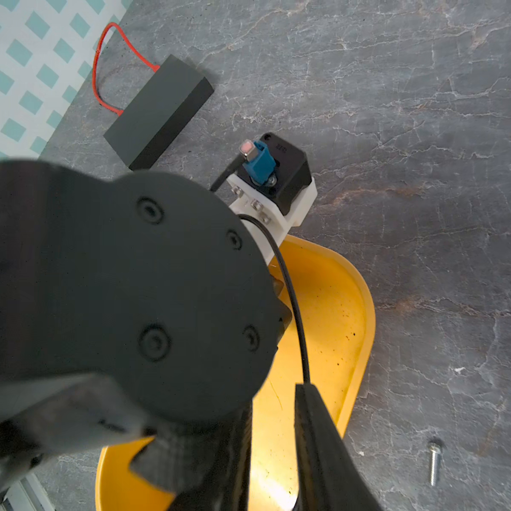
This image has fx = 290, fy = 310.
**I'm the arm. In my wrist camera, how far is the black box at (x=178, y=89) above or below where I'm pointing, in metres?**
up: 0.093 metres

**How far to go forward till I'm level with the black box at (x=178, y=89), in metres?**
approx. 0.394 metres

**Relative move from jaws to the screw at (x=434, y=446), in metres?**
right: 0.113 metres, down: 0.121 metres, forward: 0.061 metres

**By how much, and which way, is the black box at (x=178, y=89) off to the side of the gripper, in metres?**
left: 0.138 metres

